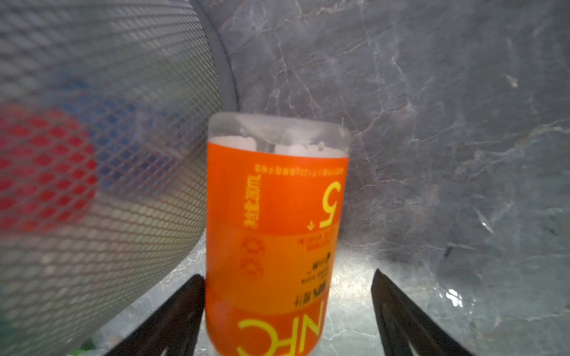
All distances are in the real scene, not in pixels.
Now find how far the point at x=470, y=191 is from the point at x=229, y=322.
The distance from the point at x=229, y=322 to the point at x=470, y=191 is 116 mm.

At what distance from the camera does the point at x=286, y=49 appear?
Relative to the camera, the point at x=286, y=49 sits at a depth of 112 mm.

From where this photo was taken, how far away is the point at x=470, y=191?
The point at x=470, y=191 lies at roughly 93 mm from the camera.

